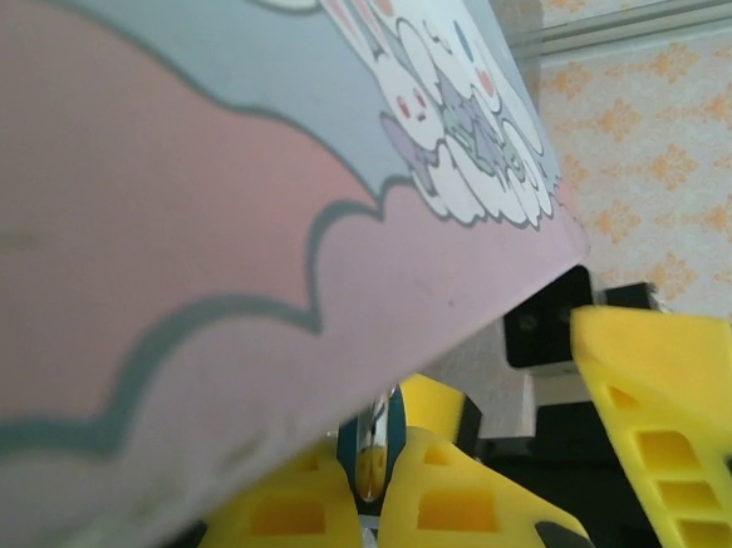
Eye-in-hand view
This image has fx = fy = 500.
How far does the spot at 298,498 sit from the spot at 471,408 in mm? 134 mm.
Identify whichever of the spot at 677,5 and the spot at 471,408 lies farther from the camera. The spot at 677,5.
Can you tell me whether the spot at 298,498 or the spot at 658,173 is closer to the camera? The spot at 298,498.
The spot at 727,173 nearer to the lens than the spot at 694,512? No.
